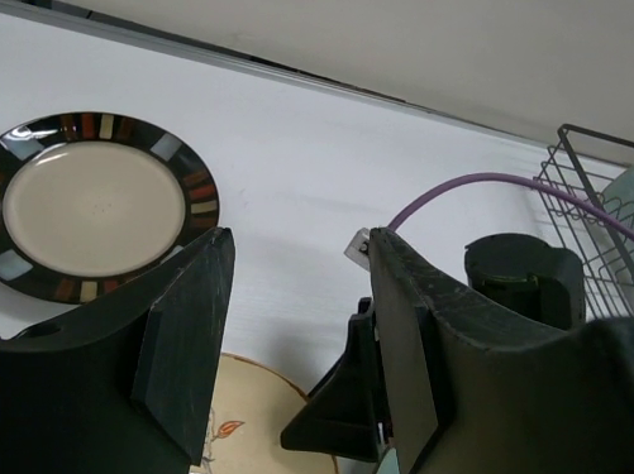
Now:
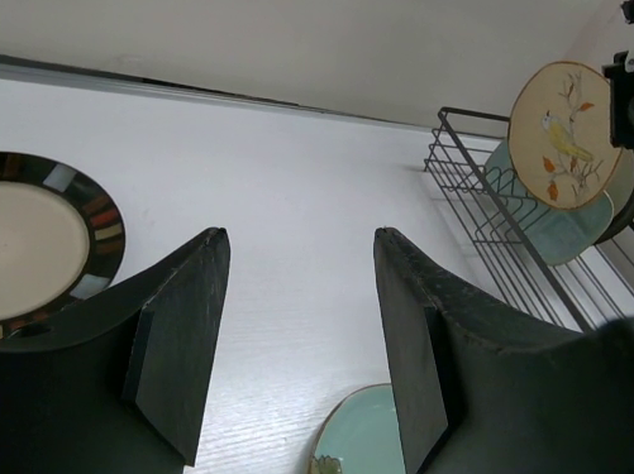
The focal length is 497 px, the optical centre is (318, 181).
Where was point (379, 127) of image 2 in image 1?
[488, 135]
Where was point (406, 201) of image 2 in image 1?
[508, 219]
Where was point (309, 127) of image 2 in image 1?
[414, 126]
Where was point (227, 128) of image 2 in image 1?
[330, 117]
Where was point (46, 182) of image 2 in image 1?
[153, 149]
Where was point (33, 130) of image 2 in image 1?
[148, 97]
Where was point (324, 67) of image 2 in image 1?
[439, 65]
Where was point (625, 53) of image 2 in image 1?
out of view
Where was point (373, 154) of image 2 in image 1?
[478, 164]
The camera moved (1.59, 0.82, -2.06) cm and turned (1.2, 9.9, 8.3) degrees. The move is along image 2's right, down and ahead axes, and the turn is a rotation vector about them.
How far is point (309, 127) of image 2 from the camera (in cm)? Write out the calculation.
Same point in image 1: (414, 126)
Lens distortion: small
Without the rotation = (414, 126) rotated by (-1.2, -9.9, -8.3) degrees = (319, 130)
Parallax in x = 319 − 309 = 10 px
Pixels from centre = 319 − 318 = 1 px
Depth = (focal length × move right − pixels from centre × move ahead) / parallax = (497 × 1.59 − 1 × (-2.06)) / 10 = (790.23 − (-2.06)) / 10 = 792.29 / 10 = 79.2 cm
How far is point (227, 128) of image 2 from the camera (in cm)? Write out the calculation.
Same point in image 1: (330, 117)
Lens distortion: small
Without the rotation = (330, 117) rotated by (-1.2, -9.9, -8.3) degrees = (235, 132)
Parallax in x = 235 − 227 = 8 px, too small to triangulate
Depth ≈ 70.8 cm
